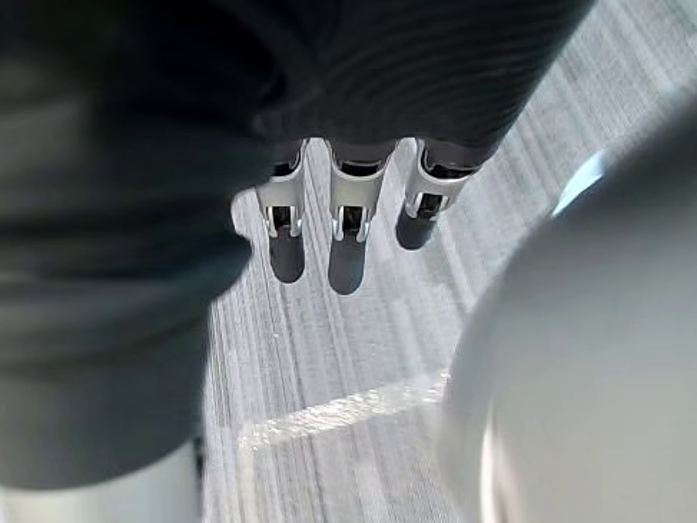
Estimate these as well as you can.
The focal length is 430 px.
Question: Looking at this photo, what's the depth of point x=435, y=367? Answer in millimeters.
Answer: 565mm.

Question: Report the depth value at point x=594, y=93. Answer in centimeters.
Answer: 58cm.

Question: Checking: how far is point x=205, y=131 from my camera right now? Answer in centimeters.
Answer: 5cm.

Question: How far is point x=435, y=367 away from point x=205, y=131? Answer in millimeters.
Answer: 553mm.

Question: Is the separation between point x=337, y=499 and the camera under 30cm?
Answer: No.

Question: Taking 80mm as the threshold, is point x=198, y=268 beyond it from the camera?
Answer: No.

